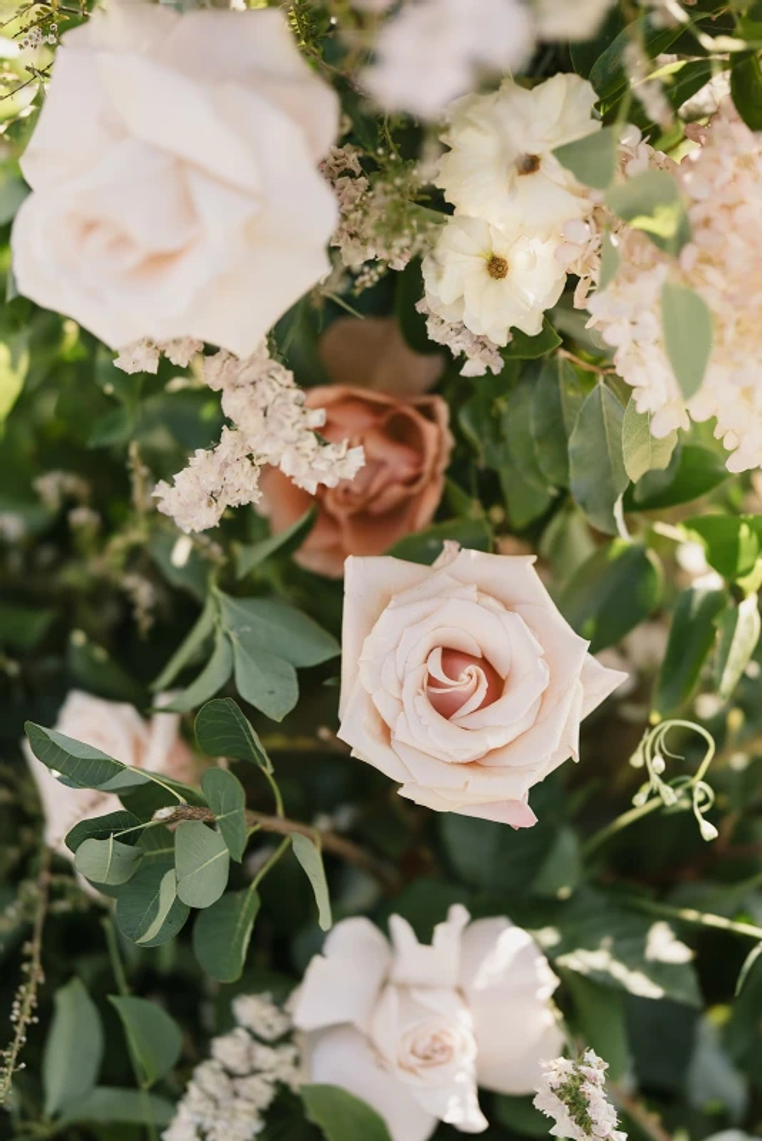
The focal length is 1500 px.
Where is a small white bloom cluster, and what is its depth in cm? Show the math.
Location: (507, 214)
Edge pixels: (470, 374), (541, 83)
Size in the image = sqrt((541 - 470)^2 + (374 - 83)^2) = 300 px
Physical size ≈ 8.7 cm
Depth = focal length * physical size / size in the image = 1500 * 8.7 / 300 = 43.5 cm
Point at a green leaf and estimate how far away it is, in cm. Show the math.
Location: (598, 458)
Edge pixels: (598, 384), (598, 529)
Size in the image = 529 - 384 = 145 px
Physical size ≈ 4.8 cm
Depth = focal length * physical size / size in the image = 1500 * 4.8 / 145 = 49.7 cm
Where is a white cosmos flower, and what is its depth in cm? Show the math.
Location: (518, 153)
Edge pixels: (470, 214), (578, 76)
Size in the image = sqrt((578 - 470)^2 + (214 - 76)^2) = 175 px
Physical size ≈ 5.0 cm
Depth = focal length * physical size / size in the image = 1500 * 5.0 / 175 = 42.9 cm
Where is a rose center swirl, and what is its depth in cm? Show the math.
Location: (460, 682)
Edge pixels: (428, 673), (501, 693)
Size in the image = sqrt((501 - 428)^2 + (693 - 673)^2) = 76 px
Physical size ≈ 2.3 cm
Depth = focal length * physical size / size in the image = 1500 * 2.3 / 76 = 45.4 cm
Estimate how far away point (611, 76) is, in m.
0.448
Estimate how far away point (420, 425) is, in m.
0.572
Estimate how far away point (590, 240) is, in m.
0.439
